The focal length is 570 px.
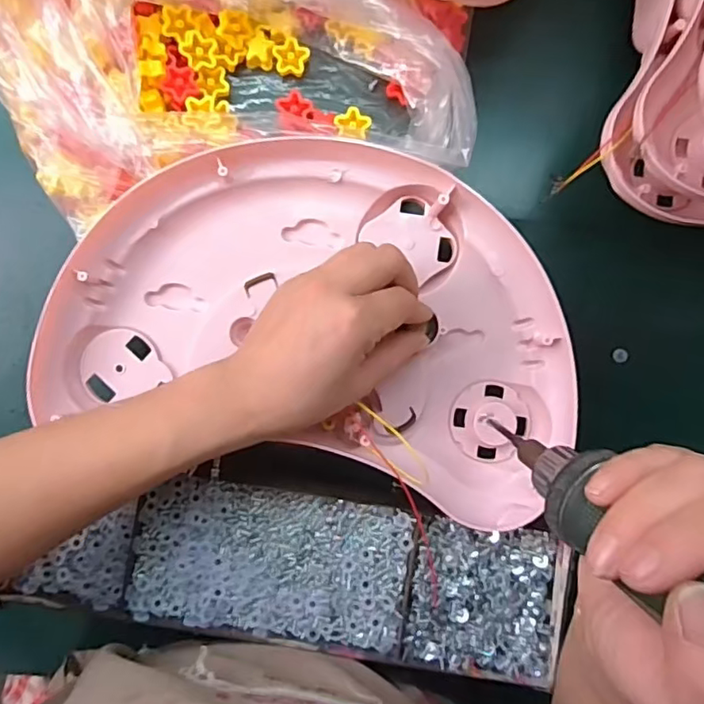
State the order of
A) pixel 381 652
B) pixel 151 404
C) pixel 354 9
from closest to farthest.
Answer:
1. pixel 151 404
2. pixel 354 9
3. pixel 381 652

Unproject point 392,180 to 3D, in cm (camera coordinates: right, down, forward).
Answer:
(2.7, -11.4, 37.4)

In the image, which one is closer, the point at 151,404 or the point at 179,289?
the point at 151,404

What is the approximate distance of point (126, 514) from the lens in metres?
0.397

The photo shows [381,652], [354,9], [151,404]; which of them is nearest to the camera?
[151,404]

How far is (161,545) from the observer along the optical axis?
1.252 ft

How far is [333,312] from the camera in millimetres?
298

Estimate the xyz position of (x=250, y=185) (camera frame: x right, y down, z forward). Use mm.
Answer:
(-68, -111, 375)

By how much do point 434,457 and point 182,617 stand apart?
197 mm

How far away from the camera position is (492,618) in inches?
15.41

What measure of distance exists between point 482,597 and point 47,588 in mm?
293

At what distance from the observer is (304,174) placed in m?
0.375

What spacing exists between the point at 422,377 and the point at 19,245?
0.318 metres

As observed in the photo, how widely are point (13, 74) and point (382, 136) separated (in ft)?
0.809

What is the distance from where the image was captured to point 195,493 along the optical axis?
1.258 feet

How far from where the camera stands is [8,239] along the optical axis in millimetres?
421

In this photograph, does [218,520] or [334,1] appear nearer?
[334,1]

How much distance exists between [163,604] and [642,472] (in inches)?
12.24

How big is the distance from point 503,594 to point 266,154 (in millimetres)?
333

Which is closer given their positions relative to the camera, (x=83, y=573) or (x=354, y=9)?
(x=354, y=9)

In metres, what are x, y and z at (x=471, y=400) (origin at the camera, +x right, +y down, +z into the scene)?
(0.080, 0.033, 0.390)

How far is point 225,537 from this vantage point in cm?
38.7

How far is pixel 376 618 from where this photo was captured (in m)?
0.387
